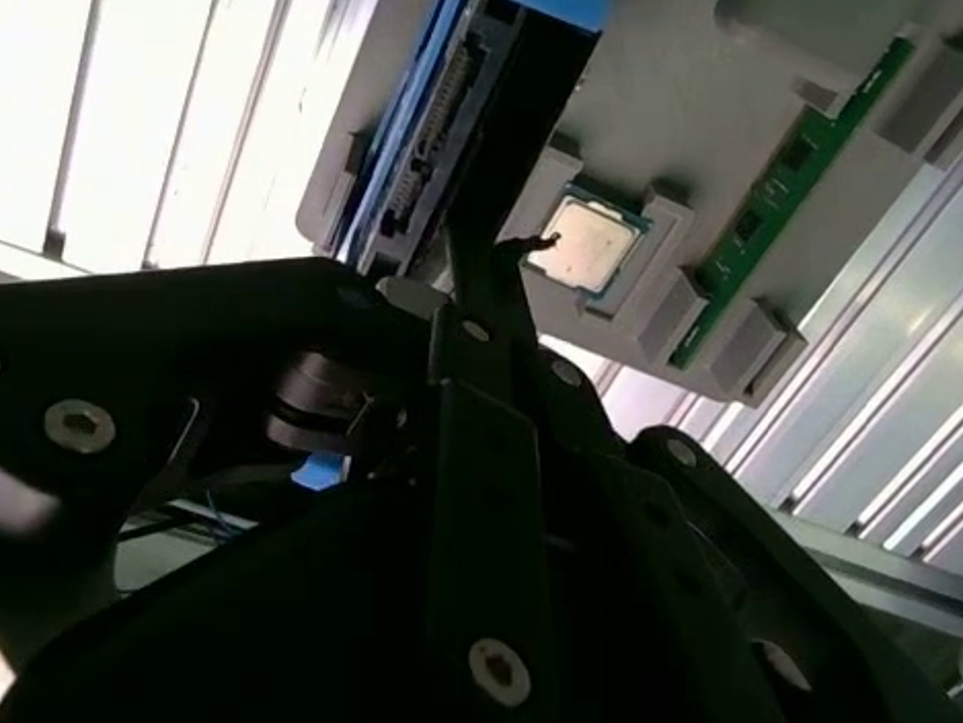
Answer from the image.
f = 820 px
The true width of the processor chip at <596, 239> is 32 millimeters.
The depth of the processor chip at <596, 239> is 303 millimeters.
